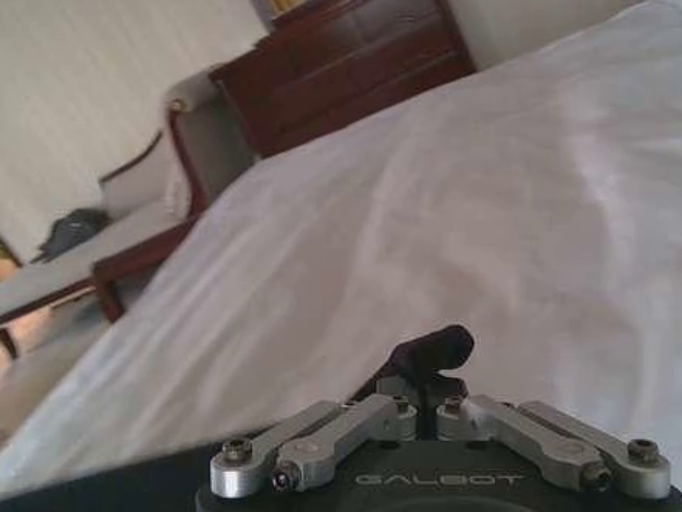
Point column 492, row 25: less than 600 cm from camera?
Yes
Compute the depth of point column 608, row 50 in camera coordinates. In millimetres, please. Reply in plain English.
In this image, the depth of point column 608, row 50 is roughly 949 mm.
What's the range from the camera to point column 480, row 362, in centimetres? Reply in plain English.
Point column 480, row 362 lies at roughly 43.0 cm from the camera.
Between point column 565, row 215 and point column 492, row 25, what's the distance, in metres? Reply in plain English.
Measured point to point, point column 565, row 215 and point column 492, row 25 are 2.804 m apart.
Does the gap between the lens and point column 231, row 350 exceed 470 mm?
Yes
